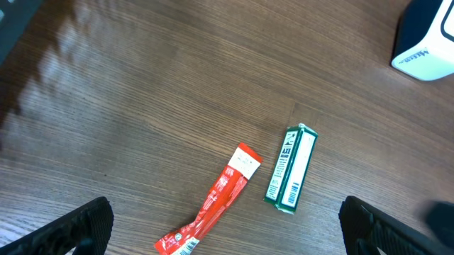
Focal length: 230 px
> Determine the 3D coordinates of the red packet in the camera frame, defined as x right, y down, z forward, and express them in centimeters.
(-5.0, 11.8, 23.8)
